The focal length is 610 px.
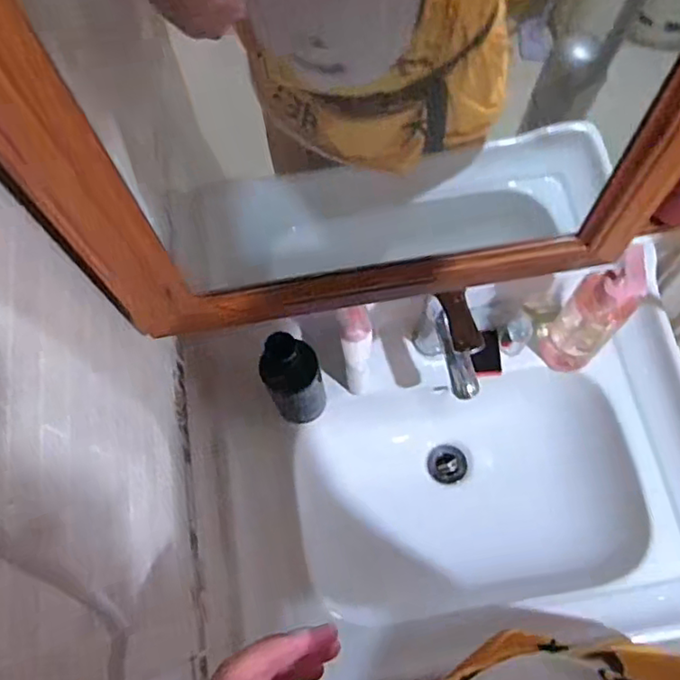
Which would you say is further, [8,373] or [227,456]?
[227,456]

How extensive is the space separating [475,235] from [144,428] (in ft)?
2.06

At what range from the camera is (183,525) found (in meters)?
0.59

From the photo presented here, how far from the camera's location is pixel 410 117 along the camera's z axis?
0.82 meters

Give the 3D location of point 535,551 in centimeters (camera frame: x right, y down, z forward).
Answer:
(27.9, 30.3, 84.6)

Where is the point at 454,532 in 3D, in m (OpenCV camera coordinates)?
(0.171, 0.290, 0.894)

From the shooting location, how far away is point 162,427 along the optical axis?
1.894 ft

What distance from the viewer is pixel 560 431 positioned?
33.32 inches

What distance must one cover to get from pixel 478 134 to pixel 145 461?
26.38 inches

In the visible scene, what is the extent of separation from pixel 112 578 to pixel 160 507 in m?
0.12

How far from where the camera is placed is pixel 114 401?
474mm

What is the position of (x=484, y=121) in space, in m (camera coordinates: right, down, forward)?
(0.210, -0.315, 0.897)

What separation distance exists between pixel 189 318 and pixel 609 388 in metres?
0.58

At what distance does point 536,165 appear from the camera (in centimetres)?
91.1

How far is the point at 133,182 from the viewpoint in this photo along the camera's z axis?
650 mm

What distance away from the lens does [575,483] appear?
82.7 centimetres

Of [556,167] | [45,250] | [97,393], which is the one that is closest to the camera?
[45,250]

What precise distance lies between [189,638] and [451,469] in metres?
0.48

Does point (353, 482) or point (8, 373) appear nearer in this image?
point (8, 373)

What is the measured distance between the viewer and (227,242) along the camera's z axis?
89.5 centimetres

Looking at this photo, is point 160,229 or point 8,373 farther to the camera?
point 160,229

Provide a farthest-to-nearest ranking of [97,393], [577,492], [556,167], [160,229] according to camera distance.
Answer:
[556,167] > [577,492] > [160,229] > [97,393]

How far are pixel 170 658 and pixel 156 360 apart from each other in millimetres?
265
